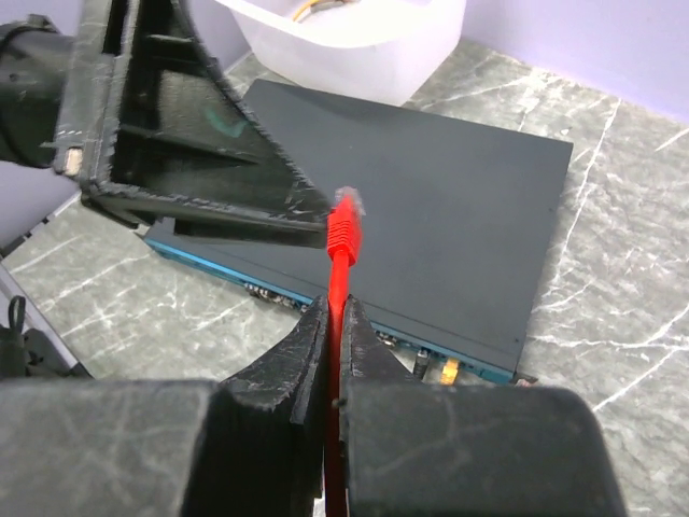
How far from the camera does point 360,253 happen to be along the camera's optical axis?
46.2 centimetres

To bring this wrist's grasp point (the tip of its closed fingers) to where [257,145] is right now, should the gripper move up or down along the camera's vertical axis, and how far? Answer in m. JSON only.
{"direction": "up", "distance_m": 0.062}

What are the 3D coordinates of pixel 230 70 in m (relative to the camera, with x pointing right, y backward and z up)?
(-0.204, -0.708, 0.312)

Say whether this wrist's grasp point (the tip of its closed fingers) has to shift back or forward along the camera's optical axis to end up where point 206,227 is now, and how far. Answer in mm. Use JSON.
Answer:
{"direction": "forward", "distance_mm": 63}

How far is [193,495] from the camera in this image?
0.032 m

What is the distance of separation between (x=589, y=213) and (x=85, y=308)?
24.68 inches

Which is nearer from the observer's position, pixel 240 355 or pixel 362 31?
pixel 240 355

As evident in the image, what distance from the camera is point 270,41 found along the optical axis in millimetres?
589

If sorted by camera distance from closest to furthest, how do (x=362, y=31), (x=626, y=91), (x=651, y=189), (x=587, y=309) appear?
(x=587, y=309) → (x=651, y=189) → (x=626, y=91) → (x=362, y=31)

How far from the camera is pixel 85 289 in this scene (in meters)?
0.542

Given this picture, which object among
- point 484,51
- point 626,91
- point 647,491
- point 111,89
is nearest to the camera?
point 111,89

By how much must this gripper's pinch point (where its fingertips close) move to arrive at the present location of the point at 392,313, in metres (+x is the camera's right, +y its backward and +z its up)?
(0.045, -0.276, -0.039)

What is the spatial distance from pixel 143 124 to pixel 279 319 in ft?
1.146

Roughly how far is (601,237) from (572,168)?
0.332ft

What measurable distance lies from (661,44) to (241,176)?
0.572 m

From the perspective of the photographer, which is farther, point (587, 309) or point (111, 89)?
point (587, 309)

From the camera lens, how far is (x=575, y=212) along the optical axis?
0.499 m

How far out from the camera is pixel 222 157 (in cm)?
16.2

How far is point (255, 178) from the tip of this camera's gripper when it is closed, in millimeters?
60

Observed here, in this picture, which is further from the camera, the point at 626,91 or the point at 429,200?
the point at 626,91

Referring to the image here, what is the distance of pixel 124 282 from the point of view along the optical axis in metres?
0.539

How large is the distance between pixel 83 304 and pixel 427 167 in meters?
0.462

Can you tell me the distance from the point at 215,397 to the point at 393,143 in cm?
51.9

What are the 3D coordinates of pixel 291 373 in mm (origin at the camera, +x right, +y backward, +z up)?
(-12, -83, -23)

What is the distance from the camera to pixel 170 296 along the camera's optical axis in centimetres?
52.0

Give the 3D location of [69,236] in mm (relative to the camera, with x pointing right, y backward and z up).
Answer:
(-396, -587, 28)

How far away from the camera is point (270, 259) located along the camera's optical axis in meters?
0.474
